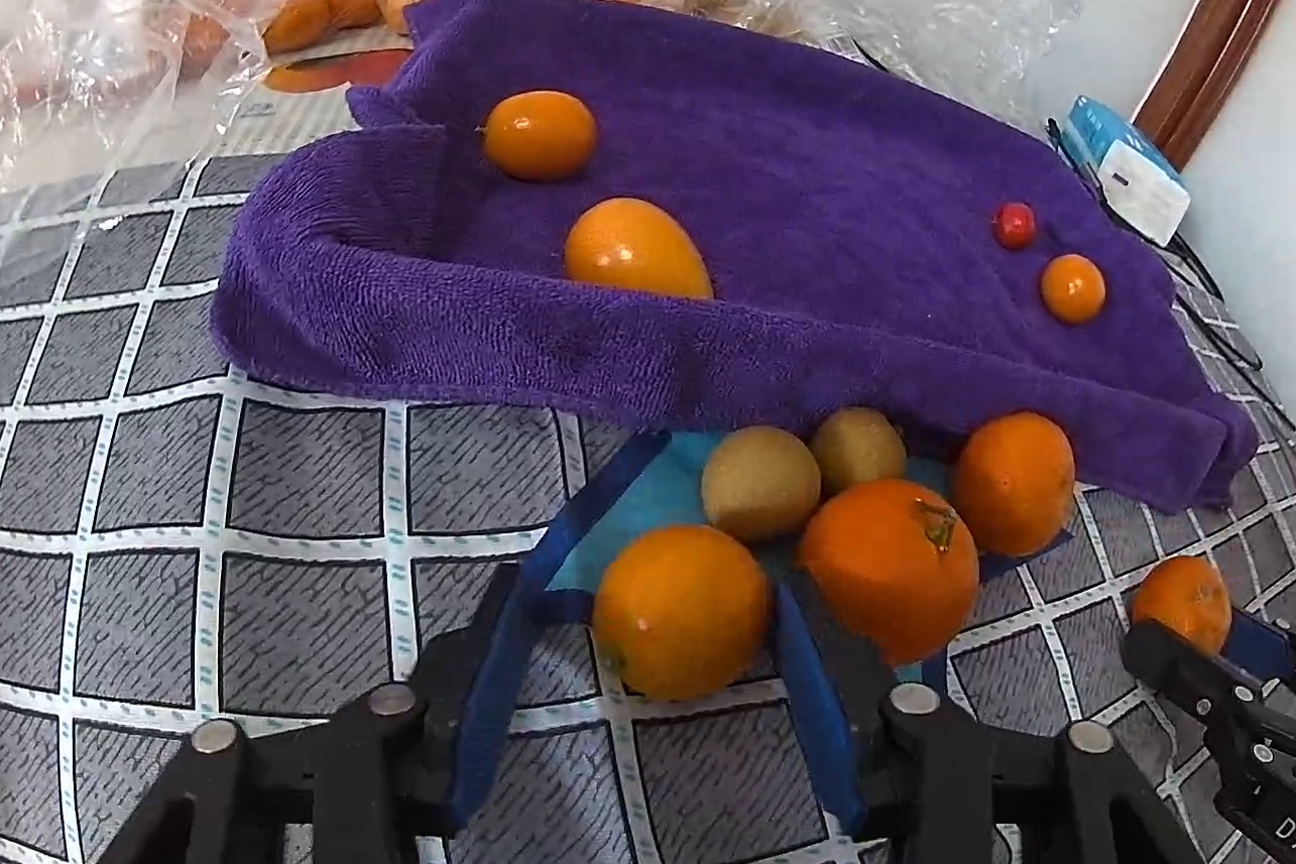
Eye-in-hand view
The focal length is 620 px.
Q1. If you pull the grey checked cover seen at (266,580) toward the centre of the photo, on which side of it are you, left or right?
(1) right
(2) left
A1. 1

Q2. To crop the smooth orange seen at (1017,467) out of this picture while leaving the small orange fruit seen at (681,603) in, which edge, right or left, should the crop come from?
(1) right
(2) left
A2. 1

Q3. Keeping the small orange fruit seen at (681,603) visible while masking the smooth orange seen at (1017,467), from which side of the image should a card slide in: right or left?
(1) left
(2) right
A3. 2

